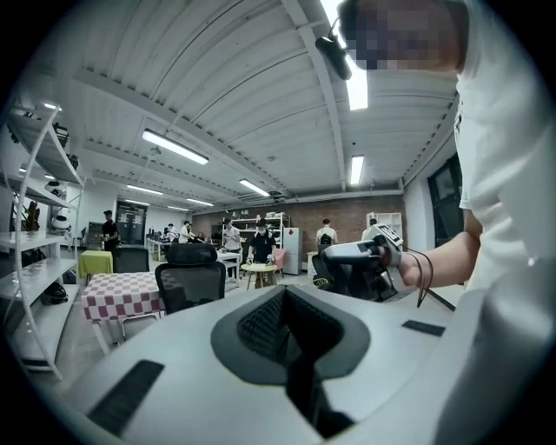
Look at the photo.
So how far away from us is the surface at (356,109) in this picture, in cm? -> 101.1 cm
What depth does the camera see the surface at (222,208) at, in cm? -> 521.5 cm
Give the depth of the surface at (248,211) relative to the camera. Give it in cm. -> 539.5 cm
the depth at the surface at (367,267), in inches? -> 8.1 in
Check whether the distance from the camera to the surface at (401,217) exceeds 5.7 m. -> no
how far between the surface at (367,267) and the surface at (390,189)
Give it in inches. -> 183.5 in
